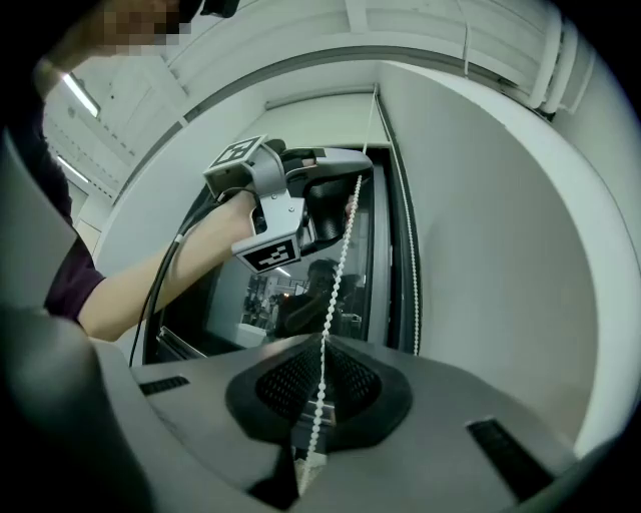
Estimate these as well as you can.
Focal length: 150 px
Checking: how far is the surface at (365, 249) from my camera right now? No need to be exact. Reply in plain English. The surface at (365, 249) lies at roughly 33 centimetres from the camera.
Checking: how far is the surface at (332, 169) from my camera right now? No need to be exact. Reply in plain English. The surface at (332, 169) lies at roughly 15 centimetres from the camera.
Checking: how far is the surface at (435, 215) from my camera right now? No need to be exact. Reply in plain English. The surface at (435, 215) lies at roughly 20 centimetres from the camera.
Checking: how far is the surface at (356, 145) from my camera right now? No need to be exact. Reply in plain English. The surface at (356, 145) lies at roughly 41 centimetres from the camera.
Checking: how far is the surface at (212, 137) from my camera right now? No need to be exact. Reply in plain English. The surface at (212, 137) lies at roughly 52 centimetres from the camera.
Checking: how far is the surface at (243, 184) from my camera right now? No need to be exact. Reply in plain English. The surface at (243, 184) lies at roughly 15 centimetres from the camera.
